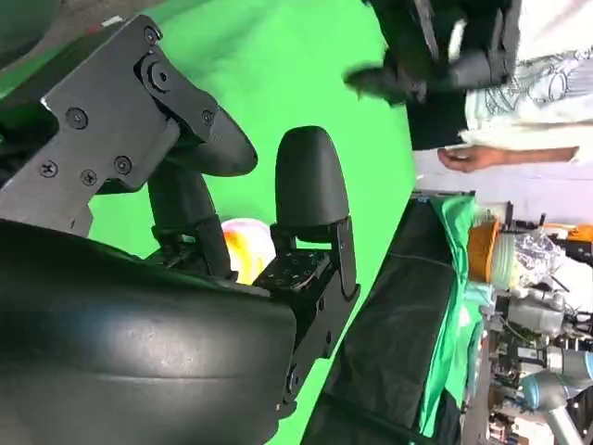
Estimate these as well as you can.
**From the camera, how far is the surface at (142,229)?**
270 mm.

**Which lies at the greater depth: the surface at (147,239) or the person seen at (519,93)?**
The person seen at (519,93).

**How far back from the lens is the surface at (253,256)?**
329 mm.

